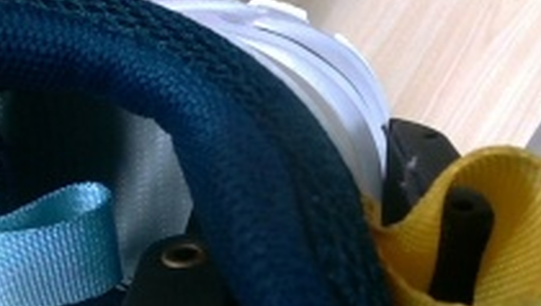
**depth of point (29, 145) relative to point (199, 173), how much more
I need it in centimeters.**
About 2.1 cm further away.

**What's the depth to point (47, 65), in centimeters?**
Depth: 7.1 cm.

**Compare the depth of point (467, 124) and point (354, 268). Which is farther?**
The more distant is point (467, 124).

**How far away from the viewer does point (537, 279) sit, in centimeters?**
Depth: 6.7 cm.

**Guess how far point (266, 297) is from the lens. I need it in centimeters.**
6.4 cm from the camera.

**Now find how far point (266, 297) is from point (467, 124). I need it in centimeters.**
Best guess: 41.1 cm.

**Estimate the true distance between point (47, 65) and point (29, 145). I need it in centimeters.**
It's about 2.5 cm.

